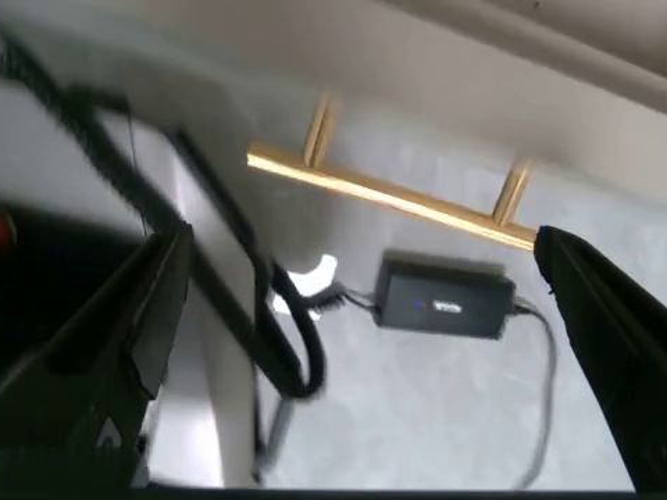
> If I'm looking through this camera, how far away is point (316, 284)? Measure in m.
0.787 m.
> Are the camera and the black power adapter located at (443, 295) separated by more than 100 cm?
No.
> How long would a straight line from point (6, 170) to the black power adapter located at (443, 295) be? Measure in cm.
63.4 cm.
